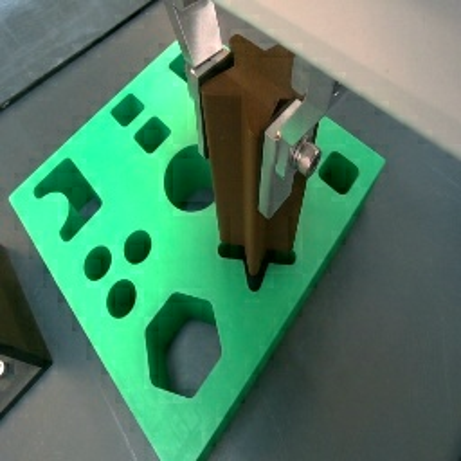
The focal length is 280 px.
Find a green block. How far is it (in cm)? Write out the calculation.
Pixel: (108, 215)
Edges: (47, 162), (290, 317)
Apparent size = sqrt((290 - 47)**2 + (317 - 162)**2) = 288 px
Actual size ~ 23.5 cm
Depth = focal length * actual size / apparent size = 280 * 23.5 / 288 = 22.8 cm
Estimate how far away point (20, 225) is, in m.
0.294
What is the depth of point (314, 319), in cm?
23.2
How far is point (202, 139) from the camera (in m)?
0.149
